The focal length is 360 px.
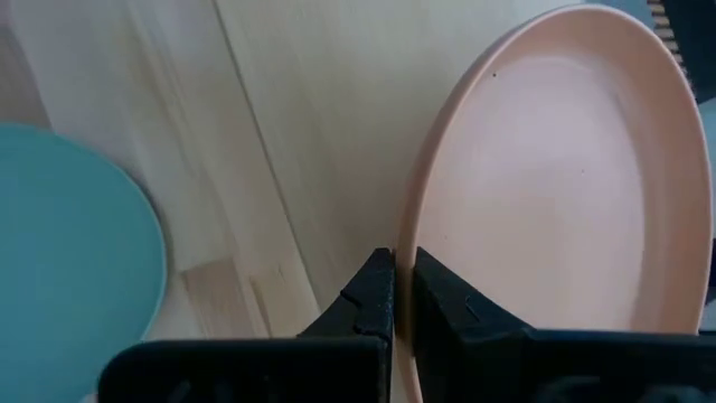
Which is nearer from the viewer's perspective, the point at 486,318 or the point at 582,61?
the point at 486,318

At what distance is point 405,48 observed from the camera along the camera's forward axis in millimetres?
168

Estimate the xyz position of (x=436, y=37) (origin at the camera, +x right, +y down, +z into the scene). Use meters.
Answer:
(0.035, -0.079, 0.174)

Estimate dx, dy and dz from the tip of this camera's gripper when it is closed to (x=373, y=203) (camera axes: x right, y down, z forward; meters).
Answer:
(-0.007, -0.018, 0.046)

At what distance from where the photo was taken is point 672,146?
0.534ft

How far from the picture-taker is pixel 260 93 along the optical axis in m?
0.146

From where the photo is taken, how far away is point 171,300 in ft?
0.851

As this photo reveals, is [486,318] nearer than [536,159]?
Yes

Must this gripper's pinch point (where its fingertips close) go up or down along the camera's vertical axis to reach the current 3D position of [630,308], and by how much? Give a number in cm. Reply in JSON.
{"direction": "down", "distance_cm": 3.0}

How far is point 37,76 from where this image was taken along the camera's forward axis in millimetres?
247

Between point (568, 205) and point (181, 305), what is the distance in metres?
0.255

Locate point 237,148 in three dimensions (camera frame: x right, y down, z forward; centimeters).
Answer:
(-10.0, -4.3, 28.4)

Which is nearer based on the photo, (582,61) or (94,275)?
(582,61)

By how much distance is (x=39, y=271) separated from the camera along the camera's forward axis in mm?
236

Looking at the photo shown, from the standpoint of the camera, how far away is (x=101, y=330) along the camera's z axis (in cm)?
24.3

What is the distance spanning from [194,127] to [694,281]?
0.317 metres

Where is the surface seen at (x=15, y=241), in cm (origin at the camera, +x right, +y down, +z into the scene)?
(-22.8, 2.5, 23.4)

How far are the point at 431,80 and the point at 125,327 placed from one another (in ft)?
0.836

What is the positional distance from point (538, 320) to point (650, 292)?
0.073 metres

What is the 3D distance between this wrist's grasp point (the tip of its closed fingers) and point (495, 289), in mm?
44

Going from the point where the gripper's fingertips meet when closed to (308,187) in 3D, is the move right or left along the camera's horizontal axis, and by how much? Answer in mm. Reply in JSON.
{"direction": "left", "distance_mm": 33}

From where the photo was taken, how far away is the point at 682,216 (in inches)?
6.61

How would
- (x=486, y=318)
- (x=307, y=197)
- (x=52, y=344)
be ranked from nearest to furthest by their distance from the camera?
(x=486, y=318), (x=307, y=197), (x=52, y=344)

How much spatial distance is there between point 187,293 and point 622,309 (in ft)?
0.875

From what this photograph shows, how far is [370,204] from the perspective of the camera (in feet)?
0.510

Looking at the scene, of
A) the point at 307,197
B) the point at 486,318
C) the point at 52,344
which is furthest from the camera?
the point at 52,344
